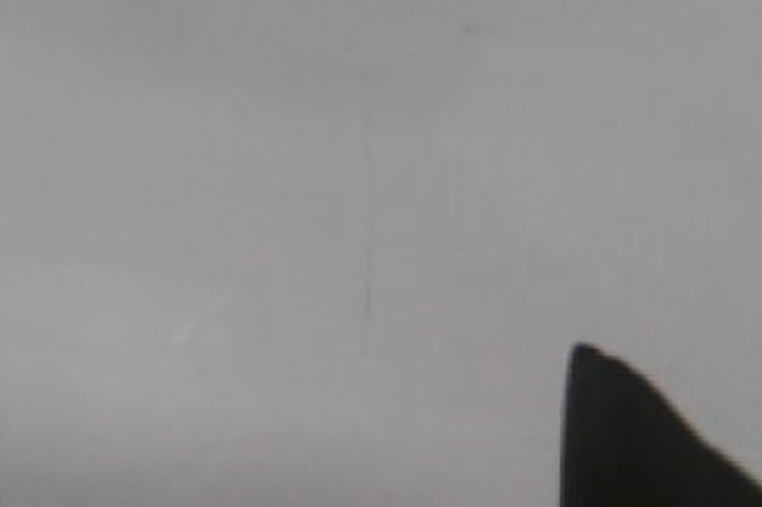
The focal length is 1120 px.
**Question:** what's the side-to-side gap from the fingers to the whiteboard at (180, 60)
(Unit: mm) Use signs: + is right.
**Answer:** -26

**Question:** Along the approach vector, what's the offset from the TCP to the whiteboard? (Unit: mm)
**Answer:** 228

